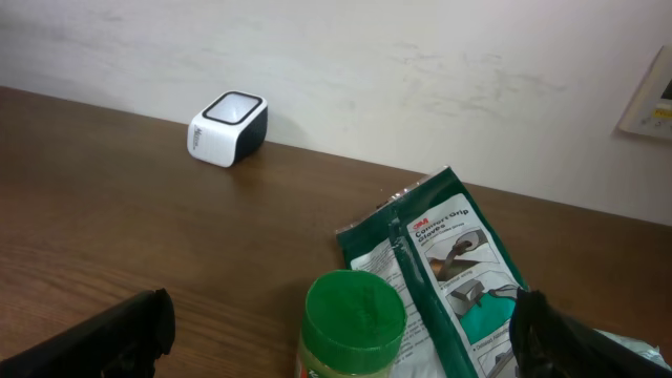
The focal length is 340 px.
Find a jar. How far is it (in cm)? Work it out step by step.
Location: (355, 314)
Opposite edges: (301, 323), (405, 323)
Size in the image = 405 − 301 = 104 px
Physical size ≈ 6.3 cm
Depth = focal length × physical size / size in the image = 340 × 6.3 / 104 = 20.6 cm
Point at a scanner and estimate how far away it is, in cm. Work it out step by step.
Location: (227, 128)
Opposite edges: (191, 121), (264, 136)
Size in the image = √((264 − 191)² + (136 − 121)²) = 75 px
Physical size ≈ 11.8 cm
Depth = focal length × physical size / size in the image = 340 × 11.8 / 75 = 53.5 cm
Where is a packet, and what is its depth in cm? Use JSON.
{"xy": [446, 261], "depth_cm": 26.6}
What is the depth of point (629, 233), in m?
0.53
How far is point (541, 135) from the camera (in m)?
0.55
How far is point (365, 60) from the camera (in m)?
0.55
